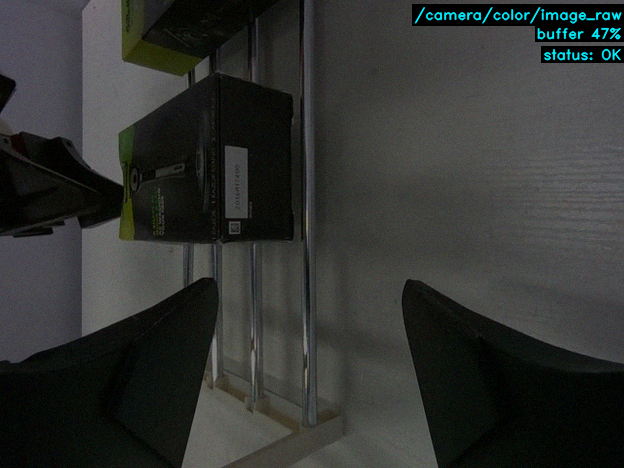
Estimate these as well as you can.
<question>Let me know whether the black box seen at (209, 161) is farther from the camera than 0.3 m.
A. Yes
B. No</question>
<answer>B. No</answer>
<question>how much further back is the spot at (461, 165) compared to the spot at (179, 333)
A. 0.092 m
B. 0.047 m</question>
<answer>A. 0.092 m</answer>
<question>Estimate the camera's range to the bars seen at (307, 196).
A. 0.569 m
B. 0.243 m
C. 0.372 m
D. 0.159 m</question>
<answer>B. 0.243 m</answer>
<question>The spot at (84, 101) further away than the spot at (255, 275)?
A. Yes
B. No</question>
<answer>A. Yes</answer>
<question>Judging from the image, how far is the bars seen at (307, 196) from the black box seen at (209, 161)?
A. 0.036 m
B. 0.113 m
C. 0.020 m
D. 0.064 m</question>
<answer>D. 0.064 m</answer>
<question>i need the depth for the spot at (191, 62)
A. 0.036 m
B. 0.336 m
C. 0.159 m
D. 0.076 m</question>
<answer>B. 0.336 m</answer>
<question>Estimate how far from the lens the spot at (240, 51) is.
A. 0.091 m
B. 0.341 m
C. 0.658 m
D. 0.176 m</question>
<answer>B. 0.341 m</answer>
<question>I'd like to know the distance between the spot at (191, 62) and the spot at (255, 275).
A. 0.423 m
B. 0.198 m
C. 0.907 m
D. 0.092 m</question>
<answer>B. 0.198 m</answer>
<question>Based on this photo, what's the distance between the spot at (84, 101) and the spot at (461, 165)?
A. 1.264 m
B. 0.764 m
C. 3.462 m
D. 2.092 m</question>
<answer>B. 0.764 m</answer>
